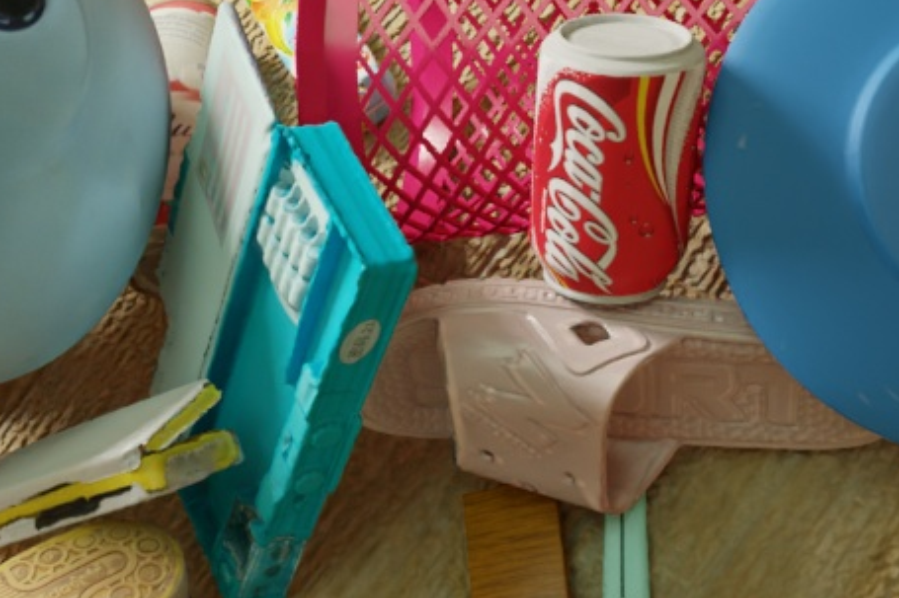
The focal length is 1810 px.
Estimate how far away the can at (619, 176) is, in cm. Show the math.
Edge pixels: (626, 13), (601, 305)
Actual span across the view ≈ 11.7 cm
Apparent span = sqrt((626 - 601)^2 + (305 - 13)^2) = 293 px
Depth = focal length * actual span / apparent span = 1810 * 11.7 / 293 = 72.3 cm
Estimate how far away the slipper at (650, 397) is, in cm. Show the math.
Edge pixels: (372, 384), (877, 440)
Actual span across the view ≈ 21.2 cm
Apparent span = sqrt((877 - 372)^2 + (440 - 384)^2) = 508 px
Depth = focal length * actual span / apparent span = 1810 * 21.2 / 508 = 75.5 cm
